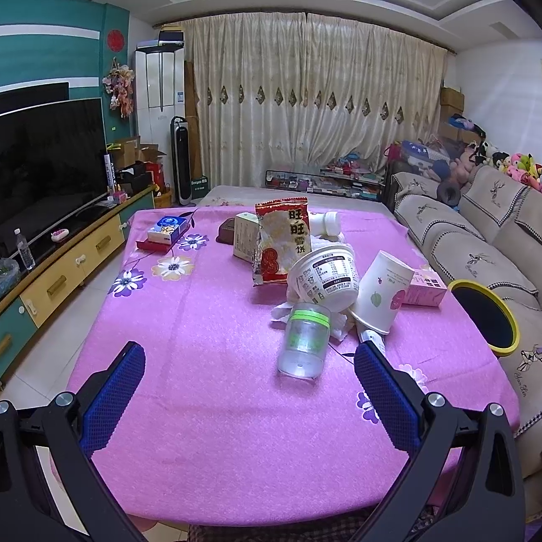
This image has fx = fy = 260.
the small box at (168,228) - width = 2.8 in
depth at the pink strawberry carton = 13.0 in
